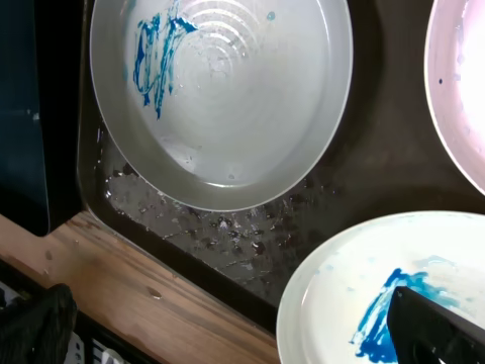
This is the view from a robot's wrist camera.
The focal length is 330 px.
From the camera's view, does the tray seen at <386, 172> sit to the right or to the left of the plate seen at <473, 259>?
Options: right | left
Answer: left
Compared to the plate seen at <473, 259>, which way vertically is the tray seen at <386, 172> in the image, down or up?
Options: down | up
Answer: up
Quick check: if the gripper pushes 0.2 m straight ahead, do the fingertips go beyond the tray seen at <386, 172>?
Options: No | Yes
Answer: Yes
